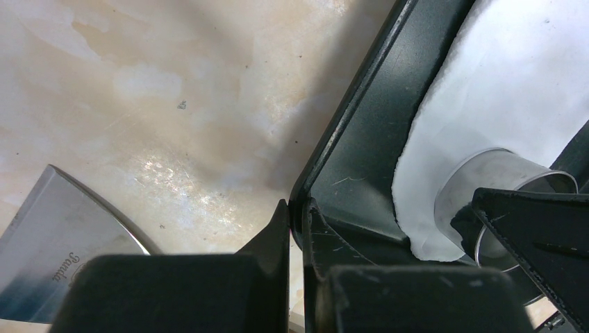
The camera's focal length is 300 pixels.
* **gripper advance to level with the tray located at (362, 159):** 28 millimeters
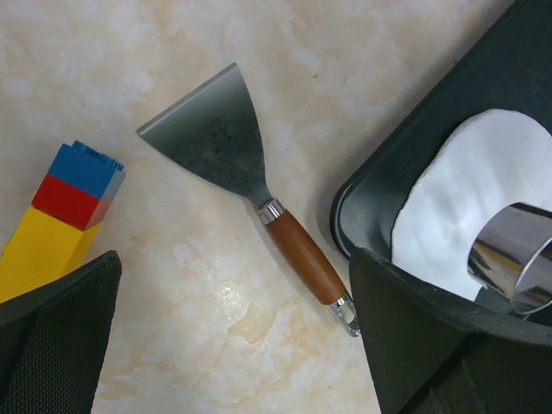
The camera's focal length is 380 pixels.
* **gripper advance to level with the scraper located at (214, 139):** 138 millimeters
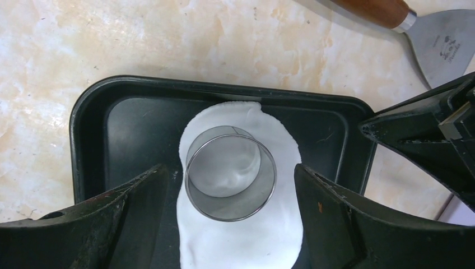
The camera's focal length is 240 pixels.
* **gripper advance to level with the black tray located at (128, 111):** 52 millimeters
